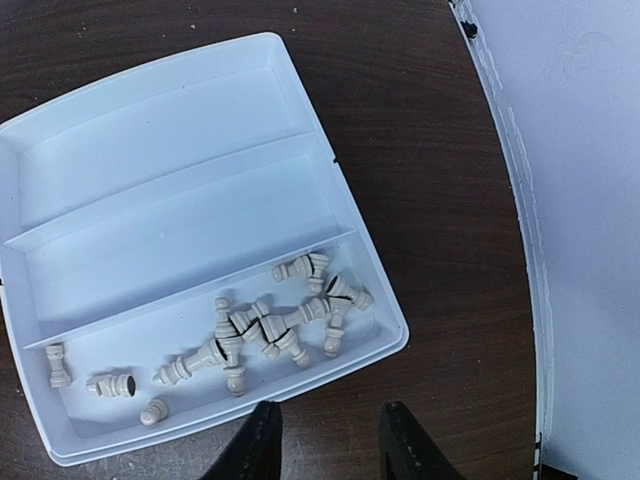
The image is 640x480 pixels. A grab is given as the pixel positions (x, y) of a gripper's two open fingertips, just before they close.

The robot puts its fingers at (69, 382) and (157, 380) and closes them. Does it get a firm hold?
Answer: No

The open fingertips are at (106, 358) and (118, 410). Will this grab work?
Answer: Yes

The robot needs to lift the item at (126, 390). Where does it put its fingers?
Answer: [[109, 359], [115, 409]]

